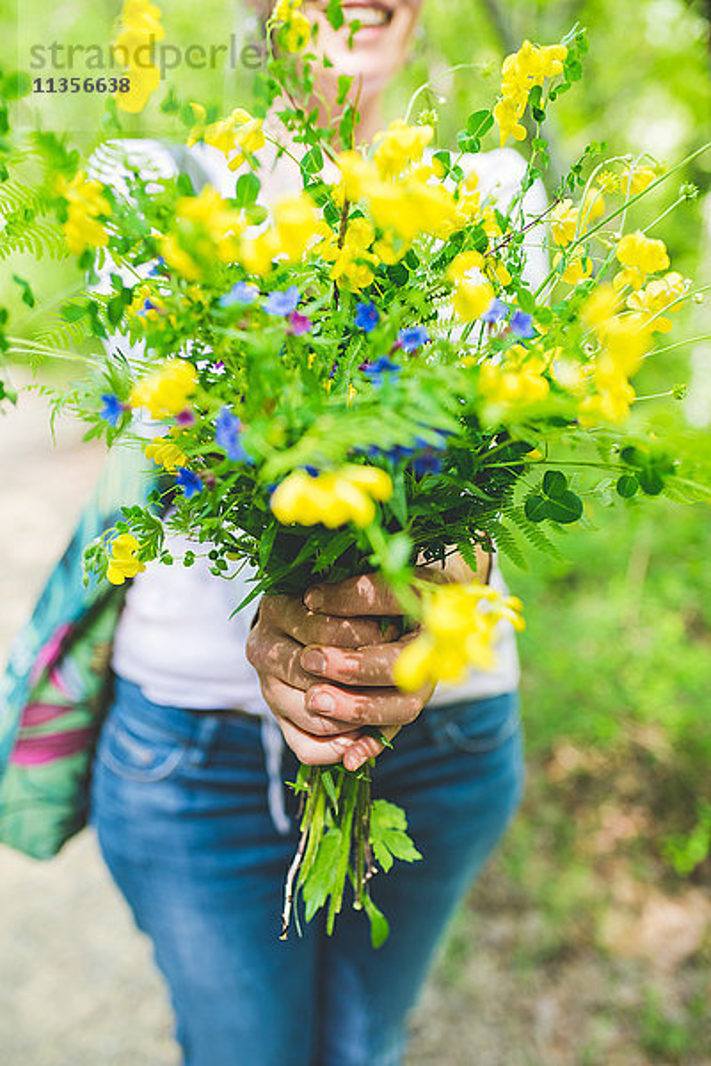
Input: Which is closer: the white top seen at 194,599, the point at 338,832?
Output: The point at 338,832
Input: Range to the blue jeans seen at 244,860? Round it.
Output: 96 centimeters
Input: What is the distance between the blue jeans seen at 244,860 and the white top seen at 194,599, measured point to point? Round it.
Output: 23 centimeters
